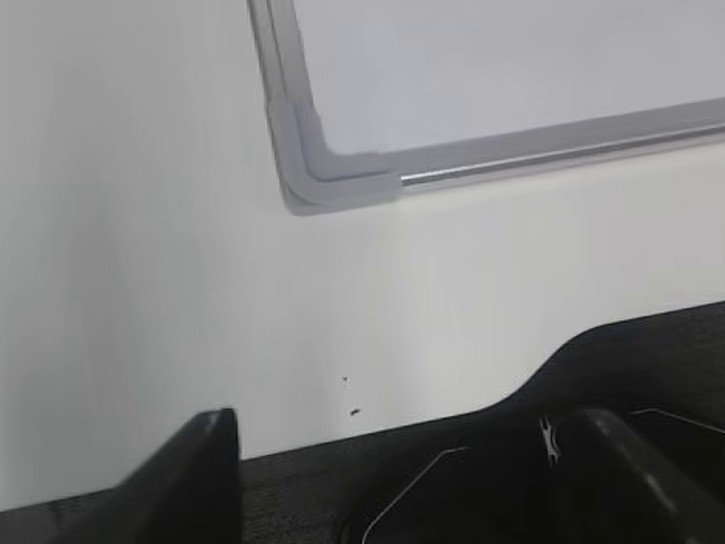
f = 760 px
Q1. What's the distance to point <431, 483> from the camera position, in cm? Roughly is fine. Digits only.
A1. 94

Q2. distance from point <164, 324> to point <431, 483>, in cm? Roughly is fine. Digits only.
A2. 70

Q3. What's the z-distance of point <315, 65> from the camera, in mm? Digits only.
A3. 327

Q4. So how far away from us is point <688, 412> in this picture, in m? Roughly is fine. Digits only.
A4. 1.11

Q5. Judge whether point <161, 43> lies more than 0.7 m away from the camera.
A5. Nope

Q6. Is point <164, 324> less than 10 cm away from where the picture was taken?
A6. Nope

